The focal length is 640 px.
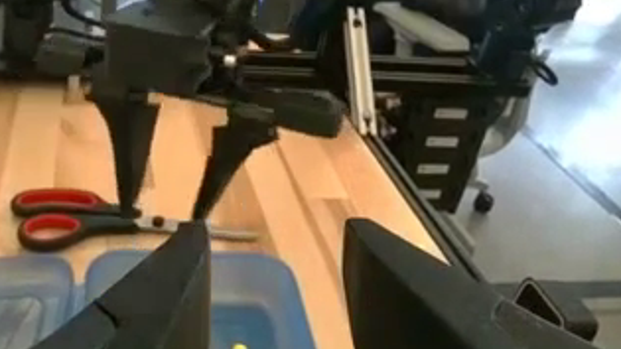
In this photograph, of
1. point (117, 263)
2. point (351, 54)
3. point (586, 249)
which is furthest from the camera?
point (586, 249)

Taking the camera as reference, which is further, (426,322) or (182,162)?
(182,162)

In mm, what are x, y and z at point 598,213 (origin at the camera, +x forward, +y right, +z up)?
(2422, 999, -134)

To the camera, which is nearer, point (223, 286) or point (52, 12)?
point (223, 286)

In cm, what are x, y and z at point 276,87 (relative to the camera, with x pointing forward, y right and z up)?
(79.5, -4.4, 10.8)

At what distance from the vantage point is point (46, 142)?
582 mm

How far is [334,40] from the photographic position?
77.9 cm

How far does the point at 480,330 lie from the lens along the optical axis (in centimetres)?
7.1

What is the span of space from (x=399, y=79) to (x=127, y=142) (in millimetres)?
522

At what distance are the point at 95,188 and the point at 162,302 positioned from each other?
0.494 metres

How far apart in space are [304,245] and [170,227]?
11.1cm

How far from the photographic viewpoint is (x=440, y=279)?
0.085m

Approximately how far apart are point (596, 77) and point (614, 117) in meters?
0.526

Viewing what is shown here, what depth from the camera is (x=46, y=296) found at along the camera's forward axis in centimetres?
41.0

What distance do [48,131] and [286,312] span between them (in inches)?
12.46

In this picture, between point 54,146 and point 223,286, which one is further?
point 54,146

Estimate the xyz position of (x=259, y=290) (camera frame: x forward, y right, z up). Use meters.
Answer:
(0.456, -0.038, -0.082)

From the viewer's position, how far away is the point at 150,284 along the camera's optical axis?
7.9cm

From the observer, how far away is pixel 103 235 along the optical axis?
0.491 meters

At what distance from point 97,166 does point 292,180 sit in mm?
183

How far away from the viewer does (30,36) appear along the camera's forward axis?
0.658 metres

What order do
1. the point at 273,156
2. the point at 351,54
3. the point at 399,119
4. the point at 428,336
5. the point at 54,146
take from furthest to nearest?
the point at 399,119 > the point at 351,54 > the point at 273,156 > the point at 54,146 > the point at 428,336

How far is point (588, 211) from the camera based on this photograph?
2.423 meters
